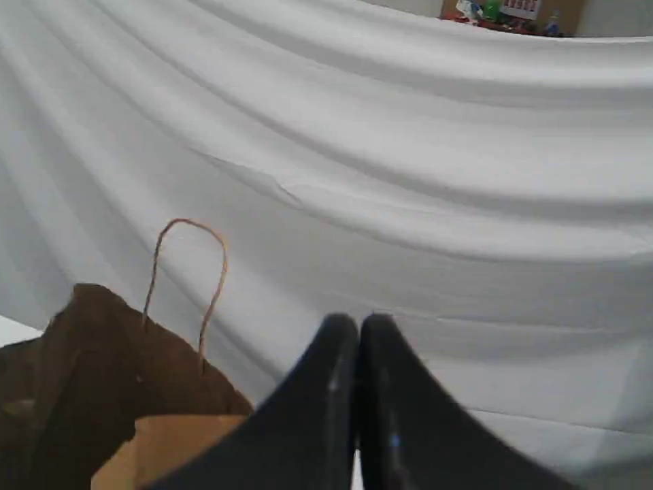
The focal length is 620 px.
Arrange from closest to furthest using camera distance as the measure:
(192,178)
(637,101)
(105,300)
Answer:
(105,300), (637,101), (192,178)

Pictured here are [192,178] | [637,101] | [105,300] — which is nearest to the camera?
[105,300]

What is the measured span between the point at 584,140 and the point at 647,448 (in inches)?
23.98

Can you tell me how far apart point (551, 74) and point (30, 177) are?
3.181 feet

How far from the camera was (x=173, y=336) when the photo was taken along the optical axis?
1.465 feet

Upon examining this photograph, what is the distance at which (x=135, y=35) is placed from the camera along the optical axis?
1056mm

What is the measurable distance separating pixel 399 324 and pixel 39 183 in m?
0.743

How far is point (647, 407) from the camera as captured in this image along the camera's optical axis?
42.85 inches

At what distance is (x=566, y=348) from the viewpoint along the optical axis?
3.549 feet

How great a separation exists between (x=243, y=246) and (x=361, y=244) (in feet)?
0.758

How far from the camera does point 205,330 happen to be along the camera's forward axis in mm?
1242

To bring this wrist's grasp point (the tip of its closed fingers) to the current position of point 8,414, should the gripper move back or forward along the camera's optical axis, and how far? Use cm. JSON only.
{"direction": "forward", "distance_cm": 32.9}

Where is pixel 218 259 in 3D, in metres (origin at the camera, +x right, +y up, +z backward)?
(-0.204, -0.027, -1.183)

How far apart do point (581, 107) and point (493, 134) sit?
0.129 meters

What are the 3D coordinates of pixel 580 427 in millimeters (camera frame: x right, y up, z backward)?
(466, -334, -1141)

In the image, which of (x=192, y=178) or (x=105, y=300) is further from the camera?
(x=192, y=178)

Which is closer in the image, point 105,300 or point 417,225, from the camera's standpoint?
point 105,300

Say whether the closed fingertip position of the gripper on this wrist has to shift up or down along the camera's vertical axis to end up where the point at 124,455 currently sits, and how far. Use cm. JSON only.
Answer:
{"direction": "down", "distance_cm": 8.7}

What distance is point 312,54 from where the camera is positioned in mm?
961

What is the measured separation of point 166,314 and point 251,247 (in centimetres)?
24.2

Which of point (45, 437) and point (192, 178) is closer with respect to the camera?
point (45, 437)

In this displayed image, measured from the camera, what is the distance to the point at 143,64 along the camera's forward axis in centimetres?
108.3

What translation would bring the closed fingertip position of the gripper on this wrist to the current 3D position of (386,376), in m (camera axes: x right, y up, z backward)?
(0.002, 0.004, 0.032)

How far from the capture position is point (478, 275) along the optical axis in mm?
1032

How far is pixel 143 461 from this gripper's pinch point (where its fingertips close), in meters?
0.273

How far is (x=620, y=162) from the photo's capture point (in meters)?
0.877

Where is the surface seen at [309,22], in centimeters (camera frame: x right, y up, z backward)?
(-2.7, 34.0, -93.7)
